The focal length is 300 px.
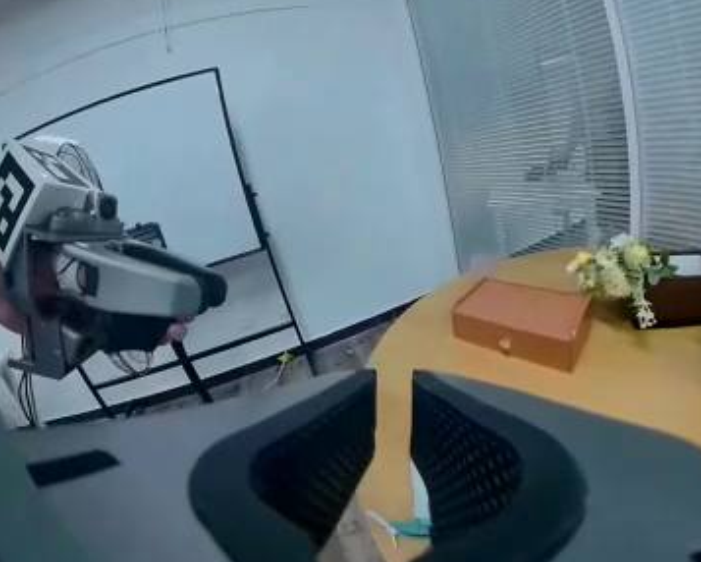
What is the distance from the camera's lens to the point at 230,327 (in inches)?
71.36

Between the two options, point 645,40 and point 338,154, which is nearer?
point 645,40

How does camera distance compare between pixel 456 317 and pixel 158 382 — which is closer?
pixel 456 317

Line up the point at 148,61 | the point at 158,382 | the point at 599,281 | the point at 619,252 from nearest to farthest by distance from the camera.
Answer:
the point at 619,252
the point at 599,281
the point at 148,61
the point at 158,382

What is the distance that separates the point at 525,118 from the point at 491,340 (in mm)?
982

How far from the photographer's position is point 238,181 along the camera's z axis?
1.378 m

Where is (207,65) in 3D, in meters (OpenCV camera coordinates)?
(-0.851, -1.153, 1.349)

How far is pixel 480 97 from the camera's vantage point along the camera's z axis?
1.138 m

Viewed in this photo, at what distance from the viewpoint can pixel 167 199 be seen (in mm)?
1313

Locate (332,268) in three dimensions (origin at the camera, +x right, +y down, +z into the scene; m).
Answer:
(-0.114, -0.079, 1.900)

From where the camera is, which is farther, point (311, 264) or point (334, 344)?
point (334, 344)

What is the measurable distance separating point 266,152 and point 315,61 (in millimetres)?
620

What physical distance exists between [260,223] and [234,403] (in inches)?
58.27

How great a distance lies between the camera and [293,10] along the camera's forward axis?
1342 mm

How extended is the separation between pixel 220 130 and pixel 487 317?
1.395m

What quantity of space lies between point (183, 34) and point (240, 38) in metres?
0.335

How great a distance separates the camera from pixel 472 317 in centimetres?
55.8

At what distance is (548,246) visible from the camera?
112.2 cm

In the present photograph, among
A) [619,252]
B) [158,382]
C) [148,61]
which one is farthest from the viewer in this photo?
[158,382]

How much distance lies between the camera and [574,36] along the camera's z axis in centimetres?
59.7

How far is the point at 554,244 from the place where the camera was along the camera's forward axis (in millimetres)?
1085

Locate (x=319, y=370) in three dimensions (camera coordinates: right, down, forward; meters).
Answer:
(-0.207, 0.575, 1.931)

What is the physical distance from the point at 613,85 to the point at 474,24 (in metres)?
0.732
